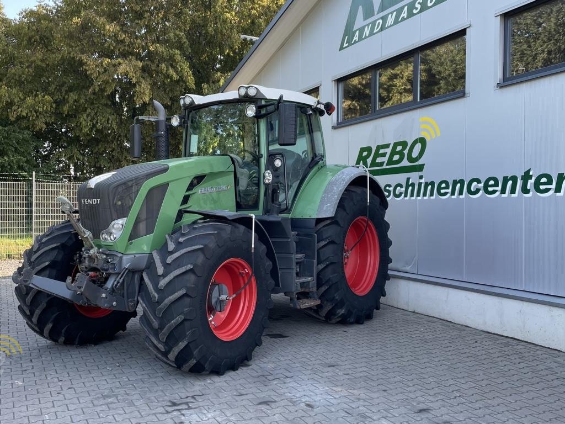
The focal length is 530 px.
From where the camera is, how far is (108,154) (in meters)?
19.4

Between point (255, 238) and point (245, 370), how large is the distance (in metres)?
1.16

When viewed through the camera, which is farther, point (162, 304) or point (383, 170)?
point (383, 170)

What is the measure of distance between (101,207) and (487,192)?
14.0ft

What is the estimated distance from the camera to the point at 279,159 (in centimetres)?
563

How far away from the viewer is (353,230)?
21.9 feet

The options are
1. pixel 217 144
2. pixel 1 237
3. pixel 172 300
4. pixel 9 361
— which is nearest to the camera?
pixel 172 300

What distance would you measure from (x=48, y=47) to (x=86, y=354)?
1625 centimetres

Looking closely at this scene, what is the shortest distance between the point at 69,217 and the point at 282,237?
6.77 ft

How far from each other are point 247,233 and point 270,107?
156cm

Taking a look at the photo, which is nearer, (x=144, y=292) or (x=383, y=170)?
(x=144, y=292)

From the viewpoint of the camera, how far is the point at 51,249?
4.85 metres

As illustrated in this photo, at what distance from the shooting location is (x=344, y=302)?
5987 millimetres

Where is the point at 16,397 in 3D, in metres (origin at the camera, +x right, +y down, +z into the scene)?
(-1.98, 1.38, 3.89)

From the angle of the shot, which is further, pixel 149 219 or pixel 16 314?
pixel 16 314

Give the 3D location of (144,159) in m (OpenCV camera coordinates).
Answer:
(-5.41, -2.06, 20.52)

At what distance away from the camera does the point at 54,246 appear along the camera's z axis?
4857 mm

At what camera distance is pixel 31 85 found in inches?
703

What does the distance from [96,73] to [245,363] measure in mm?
14174

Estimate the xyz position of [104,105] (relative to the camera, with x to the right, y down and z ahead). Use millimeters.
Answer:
(-6176, -3685, 18155)

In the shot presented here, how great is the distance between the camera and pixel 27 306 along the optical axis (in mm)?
4878

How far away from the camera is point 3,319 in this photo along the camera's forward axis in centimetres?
649

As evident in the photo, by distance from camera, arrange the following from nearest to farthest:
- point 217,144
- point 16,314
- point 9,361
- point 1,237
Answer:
point 9,361
point 217,144
point 16,314
point 1,237
